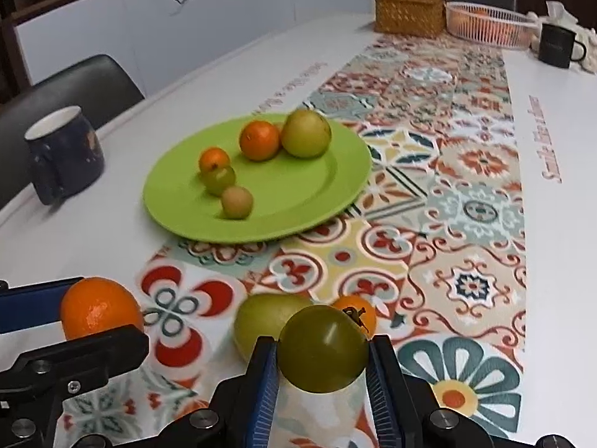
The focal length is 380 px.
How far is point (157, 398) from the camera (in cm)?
20.5
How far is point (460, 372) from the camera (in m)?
0.211
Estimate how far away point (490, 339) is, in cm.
22.6
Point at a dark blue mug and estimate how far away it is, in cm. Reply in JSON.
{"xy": [63, 154], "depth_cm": 34.0}
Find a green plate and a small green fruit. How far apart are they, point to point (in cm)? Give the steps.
Green plate: at (317, 190), depth ~ 33.8 cm
Small green fruit: at (323, 347), depth ~ 10.4 cm
Offset across the image ~ 7.7 cm
Depth offset = 33.8 - 10.4 = 23.4 cm
Distance = sqrt(offset across the image**2 + depth offset**2) = sqrt(7.7**2 + 23.4**2) = 24.6 cm
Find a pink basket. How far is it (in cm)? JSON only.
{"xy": [487, 22], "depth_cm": 72.6}
